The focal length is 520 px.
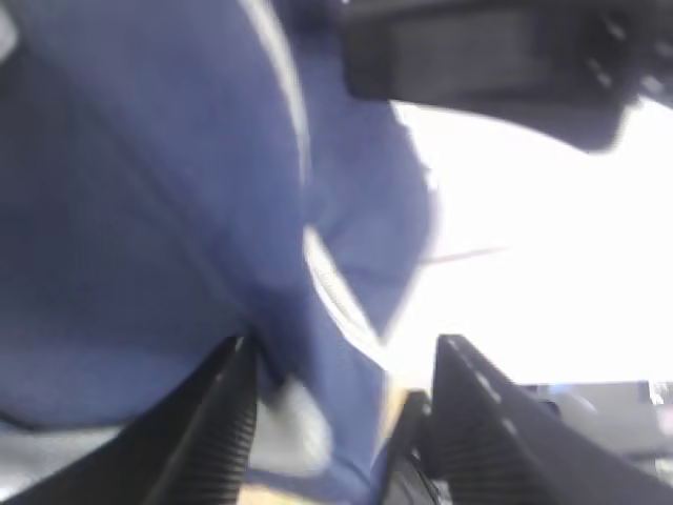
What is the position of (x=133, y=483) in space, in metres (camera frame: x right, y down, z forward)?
(-0.025, 0.031, 0.064)

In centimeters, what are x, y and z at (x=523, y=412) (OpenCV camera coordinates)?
(3.0, 2.9, 8.4)

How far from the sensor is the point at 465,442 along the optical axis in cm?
9.8

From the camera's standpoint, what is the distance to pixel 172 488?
0.214 ft

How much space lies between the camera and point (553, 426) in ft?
0.263

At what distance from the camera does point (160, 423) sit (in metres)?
0.080

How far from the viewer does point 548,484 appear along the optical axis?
6.4cm

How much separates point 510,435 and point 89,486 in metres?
0.058

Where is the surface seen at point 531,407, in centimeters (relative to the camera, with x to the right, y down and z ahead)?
(3.2, 2.8, 8.6)

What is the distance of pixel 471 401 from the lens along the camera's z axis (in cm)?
9.4

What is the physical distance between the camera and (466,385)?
0.097 metres

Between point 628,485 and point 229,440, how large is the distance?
6.4cm

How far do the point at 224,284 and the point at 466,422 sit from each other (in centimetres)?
5.7

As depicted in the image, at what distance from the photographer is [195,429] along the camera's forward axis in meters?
0.079

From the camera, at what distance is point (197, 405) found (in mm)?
85
